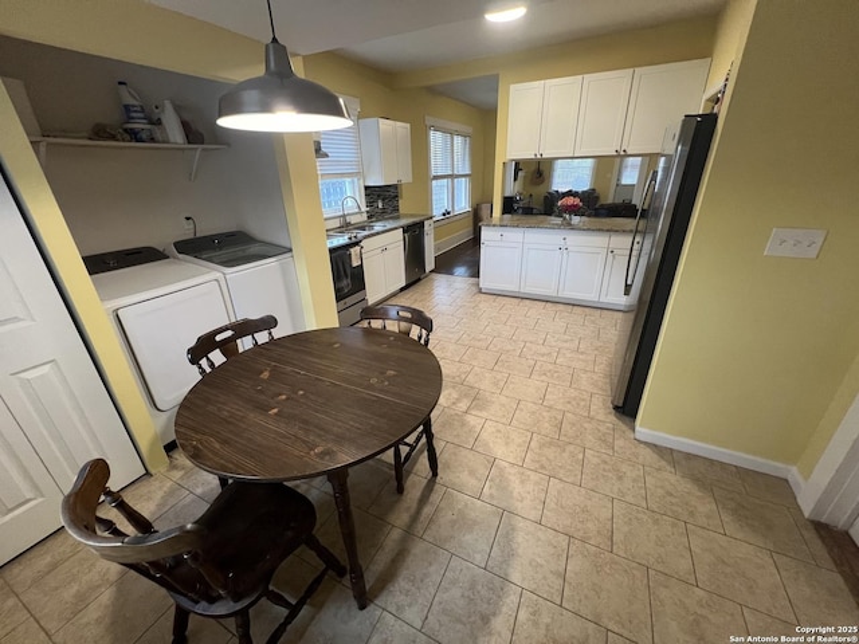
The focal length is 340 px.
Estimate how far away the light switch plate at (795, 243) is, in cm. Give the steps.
Opposite edges: (767, 241), (823, 244)
Physical size: about 22.0 cm
Apparent size = sqrt((823 - 767)^2 + (244 - 241)^2) = 56 px
Distance from the camera = focal length * physical size / apparent size = 340 * 22.0 / 56 = 133.6 cm
